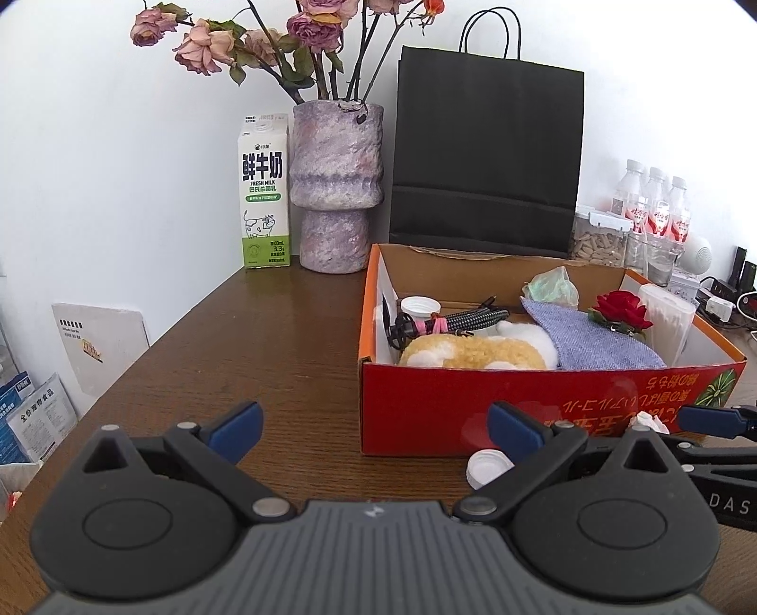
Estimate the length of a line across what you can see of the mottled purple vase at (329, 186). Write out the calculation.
Actual span ≈ 12.6 cm
Edge pixels: (290, 186), (382, 186)
Span in the image = 382 − 290 = 92 px
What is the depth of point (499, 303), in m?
0.398
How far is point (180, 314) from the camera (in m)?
0.691
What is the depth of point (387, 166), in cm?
48.4
